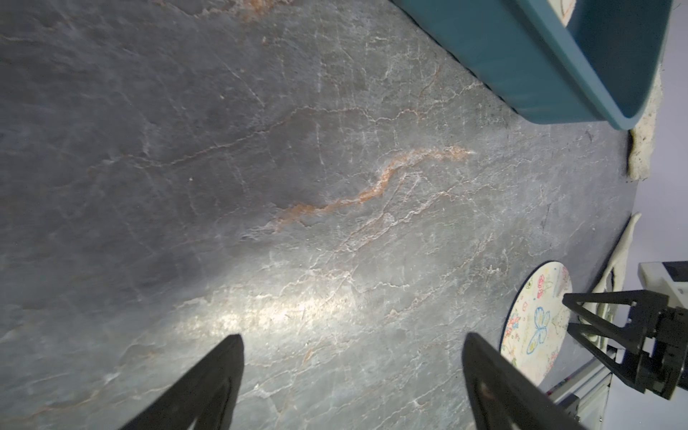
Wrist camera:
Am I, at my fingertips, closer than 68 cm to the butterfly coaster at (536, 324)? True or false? true
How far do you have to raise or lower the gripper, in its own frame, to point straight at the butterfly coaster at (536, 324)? 16.8 cm down
